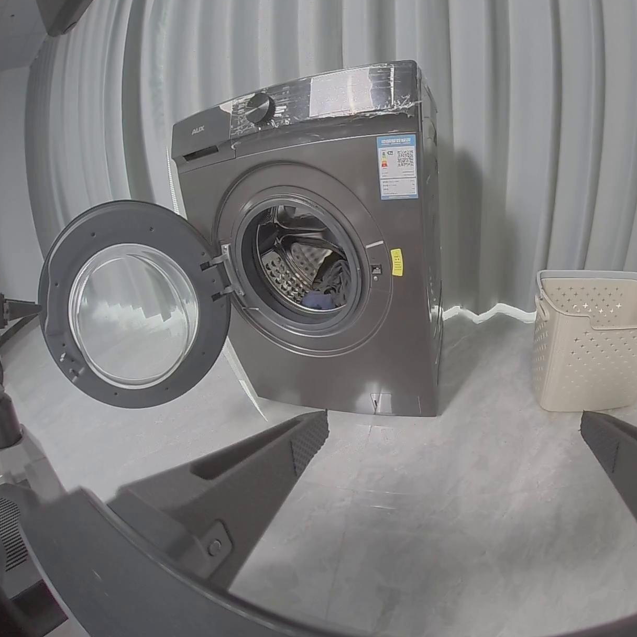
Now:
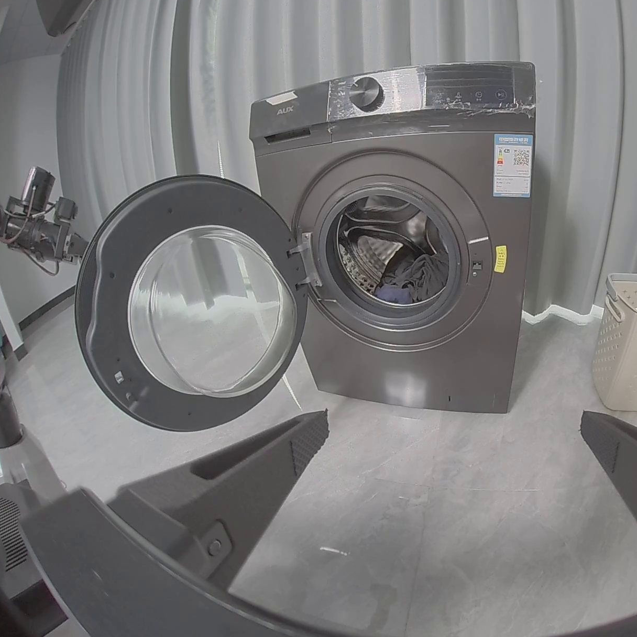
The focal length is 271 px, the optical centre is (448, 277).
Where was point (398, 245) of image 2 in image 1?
[327, 252]
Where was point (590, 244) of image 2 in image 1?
[531, 242]
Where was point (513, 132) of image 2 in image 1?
[395, 133]
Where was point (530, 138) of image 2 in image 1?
[413, 138]
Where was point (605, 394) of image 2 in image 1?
[540, 395]
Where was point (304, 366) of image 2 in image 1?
[241, 371]
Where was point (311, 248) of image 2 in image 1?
[230, 259]
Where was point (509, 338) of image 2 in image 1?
[420, 341]
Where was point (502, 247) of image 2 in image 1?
[396, 250]
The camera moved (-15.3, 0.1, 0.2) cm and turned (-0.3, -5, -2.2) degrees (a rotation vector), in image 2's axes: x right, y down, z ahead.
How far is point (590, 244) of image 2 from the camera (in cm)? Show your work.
Match in image 1: (531, 242)
Lens distortion: too large to triangulate
Depth ≈ 104.9 cm
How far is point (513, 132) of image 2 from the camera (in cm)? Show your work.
Match in image 1: (395, 133)
Lens distortion: too large to triangulate
Depth ≈ 42.5 cm
